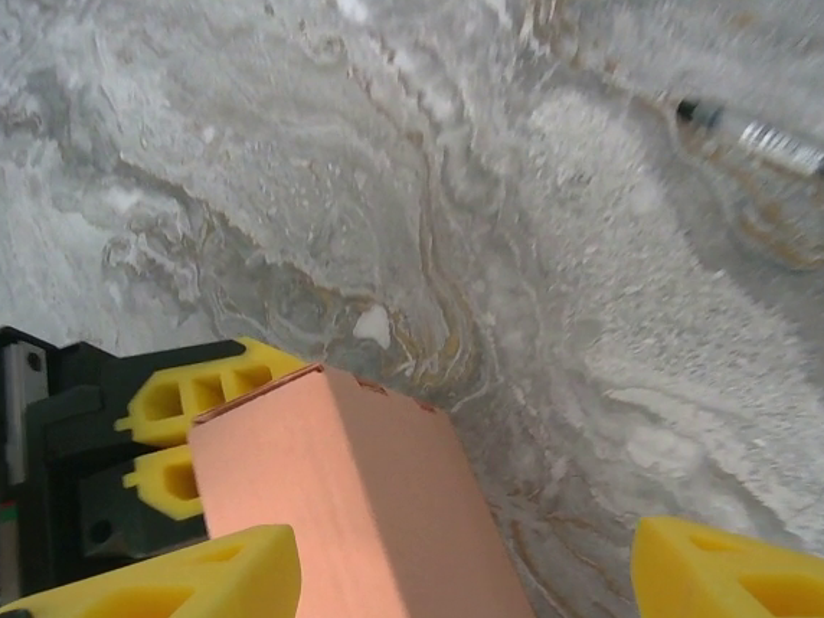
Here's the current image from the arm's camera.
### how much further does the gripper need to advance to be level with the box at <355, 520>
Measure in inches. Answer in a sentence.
Looking down the gripper's axis, the fingertips are behind the box at <355, 520> by 1.1 inches.

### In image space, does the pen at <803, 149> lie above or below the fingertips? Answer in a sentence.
The pen at <803, 149> appears above the fingertips in the image.

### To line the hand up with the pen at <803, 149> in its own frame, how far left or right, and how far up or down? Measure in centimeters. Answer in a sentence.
The gripper should go 11.7 centimeters to the right and 4.8 centimeters up.

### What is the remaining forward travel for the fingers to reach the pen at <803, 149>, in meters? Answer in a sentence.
Measured along the approach axis, the fingertips are short of the pen at <803, 149> by 0.130 meters.

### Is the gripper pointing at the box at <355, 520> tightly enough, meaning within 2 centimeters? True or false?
false

